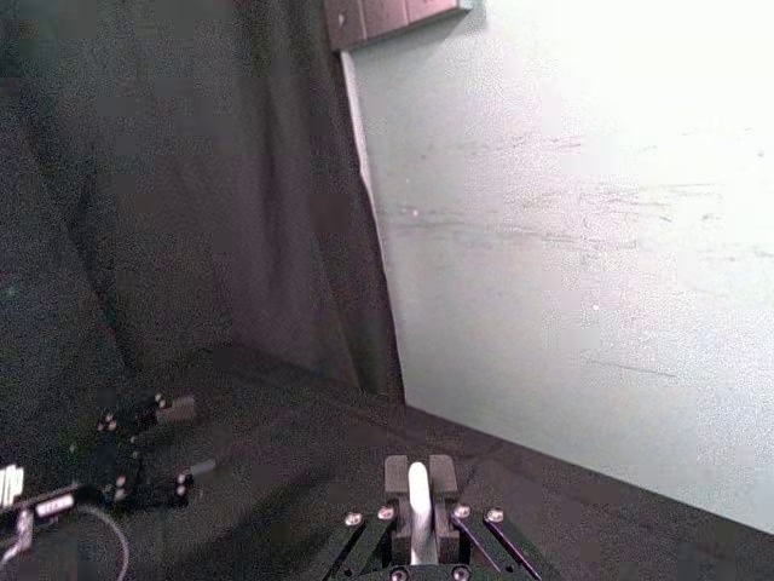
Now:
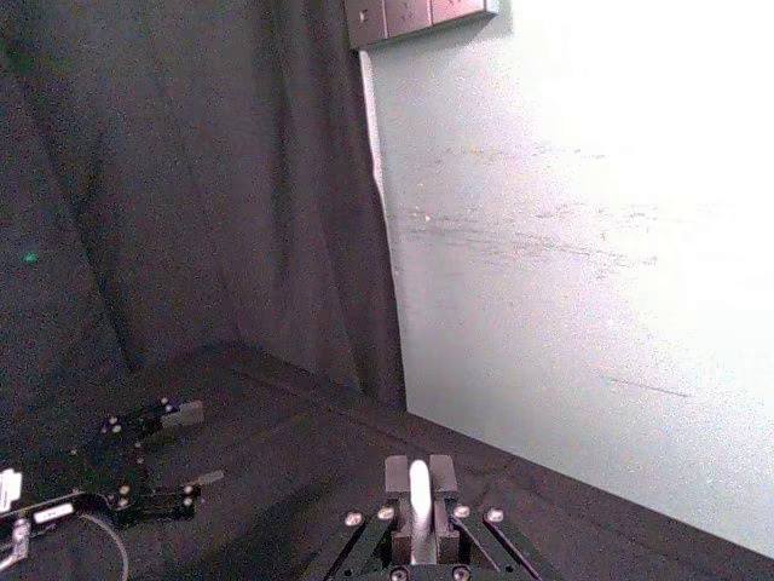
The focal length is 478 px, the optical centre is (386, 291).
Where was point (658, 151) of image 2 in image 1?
[632, 138]
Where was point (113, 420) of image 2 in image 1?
[108, 418]
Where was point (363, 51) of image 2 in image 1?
[344, 52]
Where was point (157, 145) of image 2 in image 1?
[147, 154]
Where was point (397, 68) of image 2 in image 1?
[378, 67]
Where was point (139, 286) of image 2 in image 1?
[136, 292]
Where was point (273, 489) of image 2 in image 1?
[270, 481]
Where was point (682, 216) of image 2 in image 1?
[658, 200]
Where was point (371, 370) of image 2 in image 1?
[368, 365]
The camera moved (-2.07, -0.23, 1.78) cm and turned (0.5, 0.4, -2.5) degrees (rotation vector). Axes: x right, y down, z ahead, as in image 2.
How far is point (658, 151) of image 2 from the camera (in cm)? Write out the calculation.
Match in image 1: (632, 138)
Lens distortion: small
With the camera's turn undone = (632, 138) rotated by (-0.5, -0.4, 2.5) degrees = (633, 154)
Parallax in x = 633 − 658 = -25 px
Pixels from centre = 633 − 386 = 247 px
Depth = (focal length × move right − pixels from centre × move ahead) / parallax = (478 × (-2.07) − 247 × 1.78) / (-25) = (-989.46 − 439.66) / (-25) = -1429.12 / (-25) = 57.2 cm
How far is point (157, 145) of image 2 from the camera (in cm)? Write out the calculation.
Match in image 1: (147, 154)
Lens distortion: small
With the camera's turn undone = (147, 154) rotated by (-0.5, -0.4, 2.5) degrees = (150, 148)
Parallax in x = 150 − 157 = -7 px, too small to triangulate
Depth ≈ 72.4 cm
